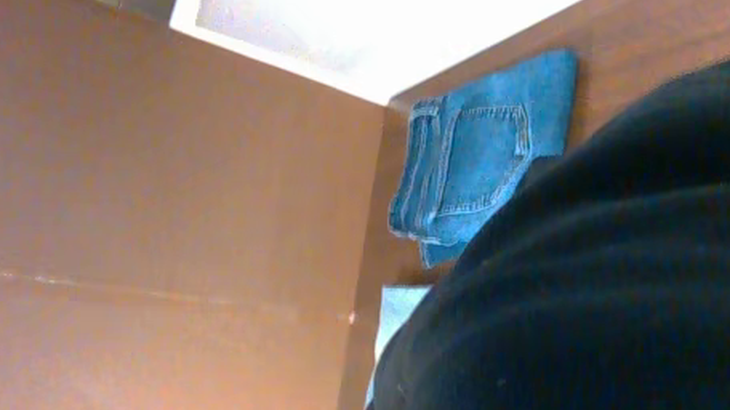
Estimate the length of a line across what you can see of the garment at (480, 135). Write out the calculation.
True size: about 34.0 cm
Edge pixels: (389, 226), (566, 52)
Size in pixels = sqrt((566 - 389)^2 + (226 - 52)^2) = 248 px
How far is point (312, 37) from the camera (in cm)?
81.7
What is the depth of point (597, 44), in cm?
58.1
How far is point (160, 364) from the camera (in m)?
0.789
